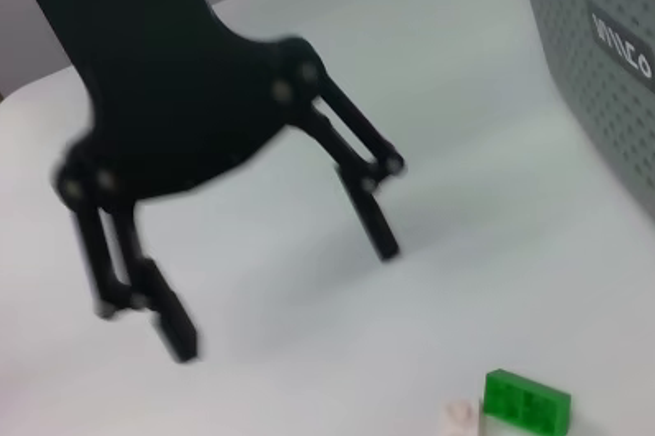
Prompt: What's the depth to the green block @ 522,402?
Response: 37.0 cm

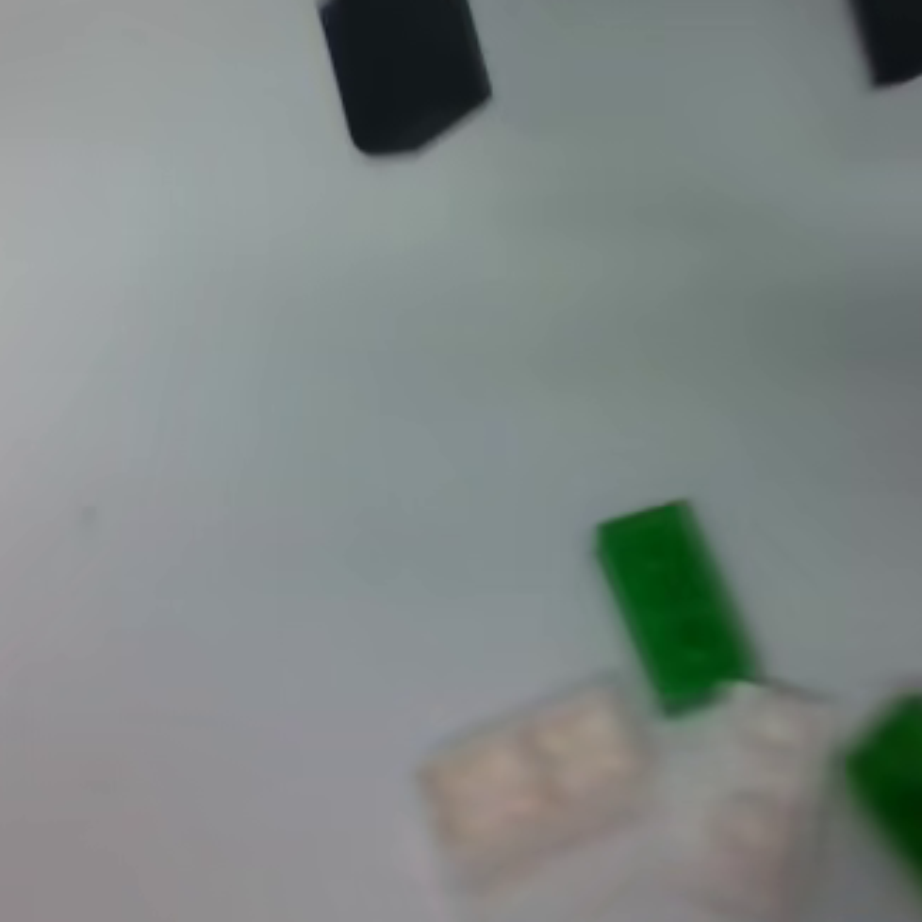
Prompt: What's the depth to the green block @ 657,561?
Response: 28.0 cm

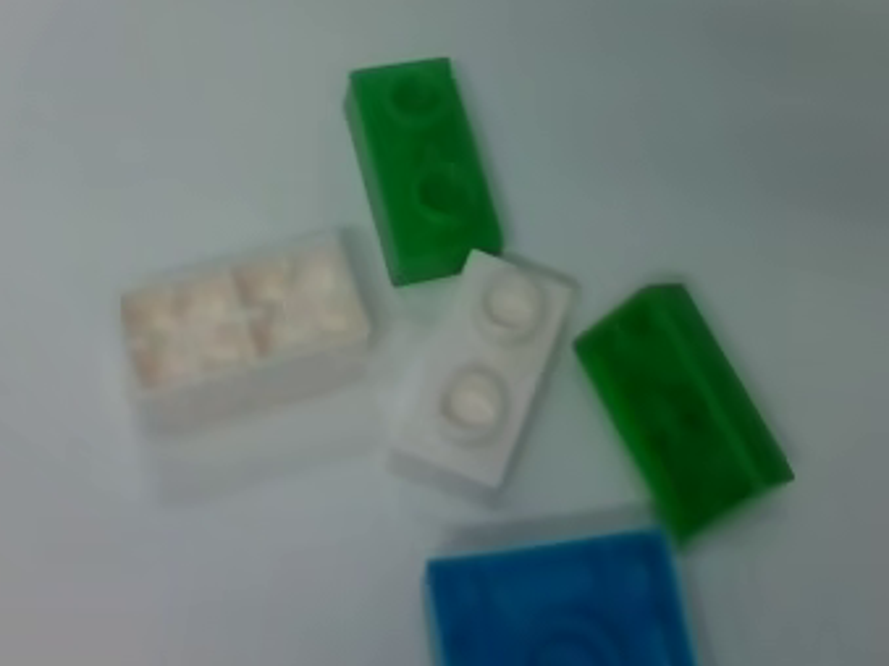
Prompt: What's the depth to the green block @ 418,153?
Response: 23.0 cm

